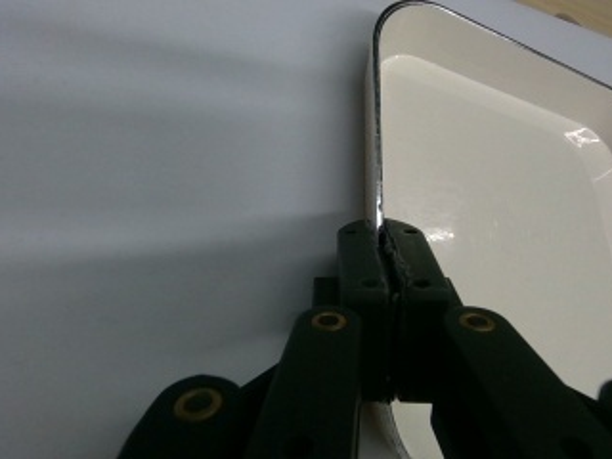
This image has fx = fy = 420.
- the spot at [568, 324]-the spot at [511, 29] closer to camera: The spot at [568, 324]
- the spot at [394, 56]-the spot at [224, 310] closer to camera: The spot at [224, 310]
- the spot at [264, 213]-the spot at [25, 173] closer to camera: The spot at [25, 173]
